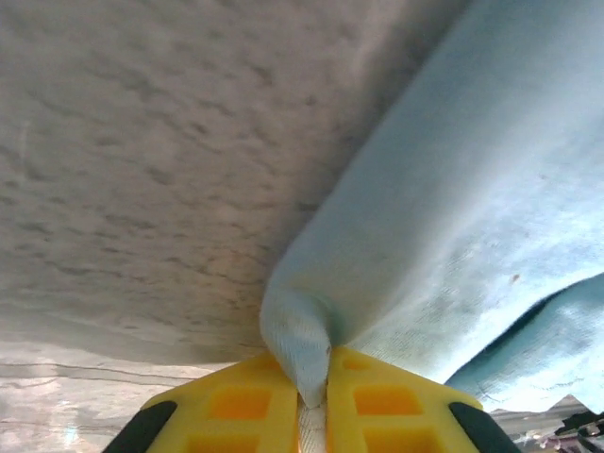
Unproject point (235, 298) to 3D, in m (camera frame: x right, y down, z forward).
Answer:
(-0.014, 0.014, 0.072)

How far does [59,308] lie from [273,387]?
0.040 m

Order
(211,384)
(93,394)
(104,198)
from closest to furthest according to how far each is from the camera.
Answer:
(104,198)
(211,384)
(93,394)

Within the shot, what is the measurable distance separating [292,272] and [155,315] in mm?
27

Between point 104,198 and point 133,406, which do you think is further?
point 133,406

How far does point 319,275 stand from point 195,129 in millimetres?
35

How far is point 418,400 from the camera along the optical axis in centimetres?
6.5

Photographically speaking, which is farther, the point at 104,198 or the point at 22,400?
the point at 22,400

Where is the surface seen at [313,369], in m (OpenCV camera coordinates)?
(0.001, 0.027, 0.070)

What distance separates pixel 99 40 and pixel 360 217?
4.2cm

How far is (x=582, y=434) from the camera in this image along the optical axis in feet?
1.204

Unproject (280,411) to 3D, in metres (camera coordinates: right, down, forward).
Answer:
(-0.004, 0.031, 0.061)

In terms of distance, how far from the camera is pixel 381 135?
0.052 meters

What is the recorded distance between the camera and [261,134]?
4.5 centimetres

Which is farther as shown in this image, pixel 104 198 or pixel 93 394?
pixel 93 394

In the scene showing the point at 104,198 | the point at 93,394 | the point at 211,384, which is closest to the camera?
the point at 104,198

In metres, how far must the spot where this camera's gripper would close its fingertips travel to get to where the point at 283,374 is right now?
0.021

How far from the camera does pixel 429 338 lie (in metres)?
0.099

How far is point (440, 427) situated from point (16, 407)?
9.7 centimetres

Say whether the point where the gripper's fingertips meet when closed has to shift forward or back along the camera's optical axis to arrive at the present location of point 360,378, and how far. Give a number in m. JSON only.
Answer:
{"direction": "back", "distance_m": 0.021}

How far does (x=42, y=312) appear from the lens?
62mm

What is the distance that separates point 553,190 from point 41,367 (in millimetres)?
109

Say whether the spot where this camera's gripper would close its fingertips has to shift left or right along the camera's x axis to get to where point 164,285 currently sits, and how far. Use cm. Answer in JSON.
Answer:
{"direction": "left", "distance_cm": 2.5}

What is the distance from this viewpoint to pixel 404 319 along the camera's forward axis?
9.1 cm

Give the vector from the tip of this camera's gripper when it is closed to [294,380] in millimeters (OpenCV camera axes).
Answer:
(-4, -6, -23)

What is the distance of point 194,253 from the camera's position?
5.8 centimetres

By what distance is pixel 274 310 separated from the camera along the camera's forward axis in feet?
0.228
